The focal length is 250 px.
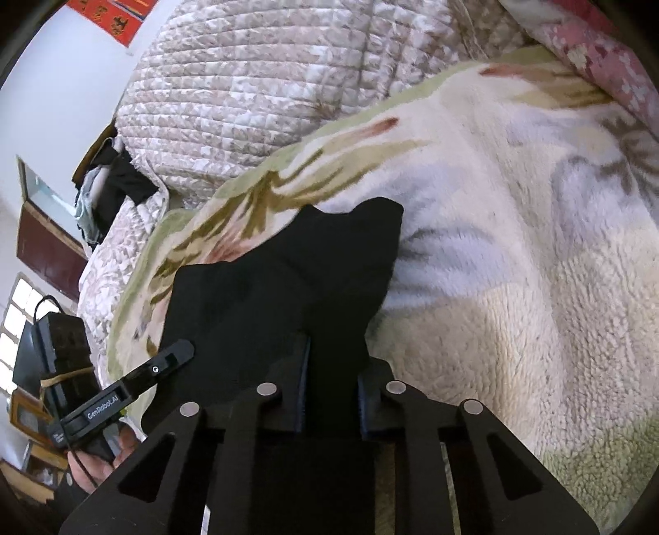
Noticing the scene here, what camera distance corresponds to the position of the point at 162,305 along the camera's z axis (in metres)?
0.362

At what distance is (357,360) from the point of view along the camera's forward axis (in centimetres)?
10.0

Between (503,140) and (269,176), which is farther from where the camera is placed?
(269,176)

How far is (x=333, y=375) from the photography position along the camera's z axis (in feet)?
0.319

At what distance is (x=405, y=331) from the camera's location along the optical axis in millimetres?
116

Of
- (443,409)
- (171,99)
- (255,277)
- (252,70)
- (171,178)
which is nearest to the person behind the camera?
(443,409)

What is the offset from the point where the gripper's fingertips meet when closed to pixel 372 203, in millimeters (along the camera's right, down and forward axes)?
(30, -87, 41)

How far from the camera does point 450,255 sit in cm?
12.4

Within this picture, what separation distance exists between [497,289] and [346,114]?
15.26 inches

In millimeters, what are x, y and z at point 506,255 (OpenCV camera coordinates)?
(91, -11, 106)

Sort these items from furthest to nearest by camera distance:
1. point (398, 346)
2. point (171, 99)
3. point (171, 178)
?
point (171, 178) > point (171, 99) > point (398, 346)

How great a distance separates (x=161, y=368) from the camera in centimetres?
15.7

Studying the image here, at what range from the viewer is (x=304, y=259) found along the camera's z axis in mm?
180

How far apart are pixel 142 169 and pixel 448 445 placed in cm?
76.4

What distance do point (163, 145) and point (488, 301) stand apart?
2.270 feet

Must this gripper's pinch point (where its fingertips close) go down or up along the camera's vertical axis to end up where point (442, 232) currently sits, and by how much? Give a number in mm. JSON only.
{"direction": "up", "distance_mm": 62}

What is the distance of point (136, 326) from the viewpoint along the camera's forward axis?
1.164ft

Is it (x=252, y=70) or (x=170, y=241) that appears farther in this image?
(x=170, y=241)

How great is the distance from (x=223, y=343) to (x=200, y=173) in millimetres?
480

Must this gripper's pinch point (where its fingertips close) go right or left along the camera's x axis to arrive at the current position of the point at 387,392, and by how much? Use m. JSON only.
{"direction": "right", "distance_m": 0.019}

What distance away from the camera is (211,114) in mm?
403

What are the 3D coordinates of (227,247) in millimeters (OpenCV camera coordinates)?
(-133, -38, 318)

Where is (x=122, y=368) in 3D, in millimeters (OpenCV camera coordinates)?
(-395, 177, 342)

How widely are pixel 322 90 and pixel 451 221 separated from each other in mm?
339

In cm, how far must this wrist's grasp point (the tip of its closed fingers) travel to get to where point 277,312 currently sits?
5.5

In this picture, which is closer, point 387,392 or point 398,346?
point 387,392

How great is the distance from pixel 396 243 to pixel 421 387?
0.270 feet
